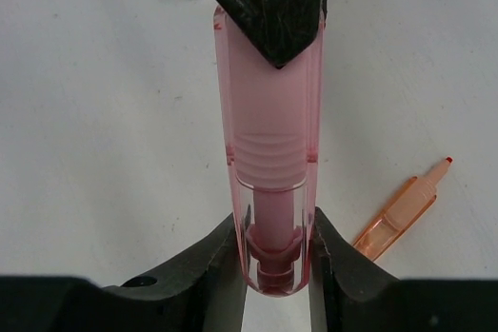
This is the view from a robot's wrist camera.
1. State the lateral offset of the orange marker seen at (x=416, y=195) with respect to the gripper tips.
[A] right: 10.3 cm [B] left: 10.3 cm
[A]
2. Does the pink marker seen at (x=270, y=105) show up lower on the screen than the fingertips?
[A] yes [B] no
[B]
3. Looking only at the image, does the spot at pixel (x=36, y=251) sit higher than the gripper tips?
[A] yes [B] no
[B]
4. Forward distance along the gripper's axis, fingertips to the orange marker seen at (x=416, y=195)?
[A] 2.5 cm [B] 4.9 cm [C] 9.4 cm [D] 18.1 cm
[C]
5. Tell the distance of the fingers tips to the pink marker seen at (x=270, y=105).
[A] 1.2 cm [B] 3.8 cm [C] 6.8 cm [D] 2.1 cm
[C]
